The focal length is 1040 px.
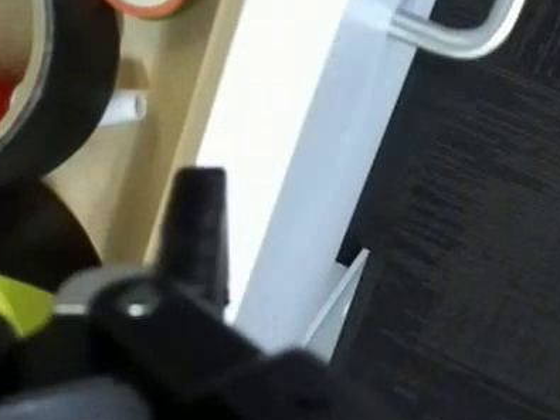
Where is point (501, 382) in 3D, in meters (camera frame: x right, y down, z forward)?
(0.244, 0.188, 1.167)

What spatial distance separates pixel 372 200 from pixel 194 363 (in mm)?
1036

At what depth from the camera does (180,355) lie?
108 millimetres

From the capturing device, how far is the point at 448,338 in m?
1.168

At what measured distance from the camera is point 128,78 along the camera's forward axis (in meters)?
0.335

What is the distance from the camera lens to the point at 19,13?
328mm

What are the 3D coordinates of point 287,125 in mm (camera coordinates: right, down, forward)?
(1, -18, 217)

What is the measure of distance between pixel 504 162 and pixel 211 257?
965 millimetres

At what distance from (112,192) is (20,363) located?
0.241m

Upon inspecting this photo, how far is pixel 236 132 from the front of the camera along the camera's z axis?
0.217 metres

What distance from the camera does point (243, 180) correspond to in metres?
0.223

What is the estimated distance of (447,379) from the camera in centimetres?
119.1

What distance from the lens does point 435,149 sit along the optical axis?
1086mm

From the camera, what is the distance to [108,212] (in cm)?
35.7

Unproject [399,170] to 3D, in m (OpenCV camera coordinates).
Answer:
(0.127, -0.042, 1.109)

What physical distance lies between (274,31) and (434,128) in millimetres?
888
